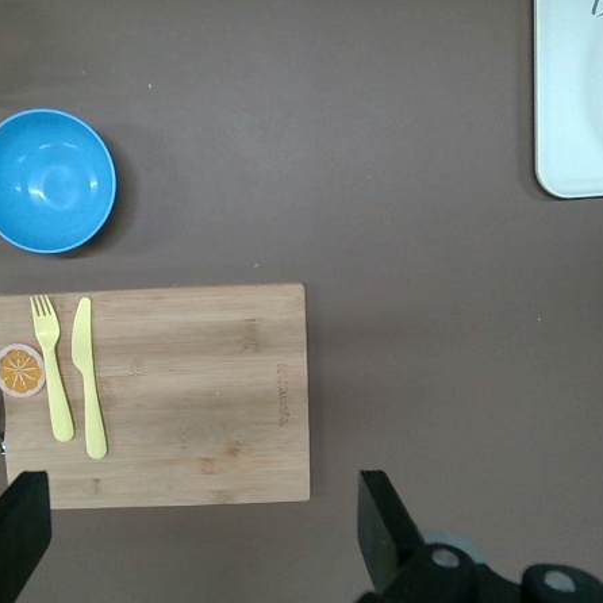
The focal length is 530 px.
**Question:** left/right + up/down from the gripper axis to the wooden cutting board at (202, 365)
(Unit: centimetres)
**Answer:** left by 2.9 centimetres, down by 5.7 centimetres

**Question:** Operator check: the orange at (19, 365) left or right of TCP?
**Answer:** left

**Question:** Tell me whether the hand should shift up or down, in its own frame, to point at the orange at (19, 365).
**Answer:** down

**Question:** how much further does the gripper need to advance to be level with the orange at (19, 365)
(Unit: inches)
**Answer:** 15.0 inches

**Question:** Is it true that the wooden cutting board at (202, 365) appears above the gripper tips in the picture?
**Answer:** yes

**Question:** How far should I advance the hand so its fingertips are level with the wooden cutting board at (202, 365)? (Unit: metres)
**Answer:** 0.384 metres

